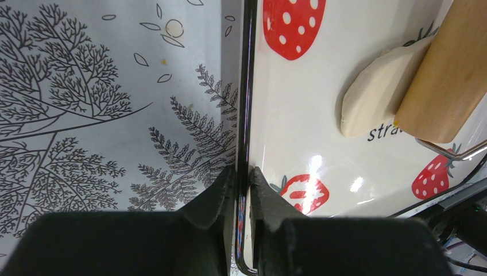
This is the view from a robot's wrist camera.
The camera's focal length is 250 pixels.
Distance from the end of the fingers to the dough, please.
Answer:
10.5 cm
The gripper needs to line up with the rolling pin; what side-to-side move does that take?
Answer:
Right 13.3 cm
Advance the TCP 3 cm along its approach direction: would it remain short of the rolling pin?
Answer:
Yep
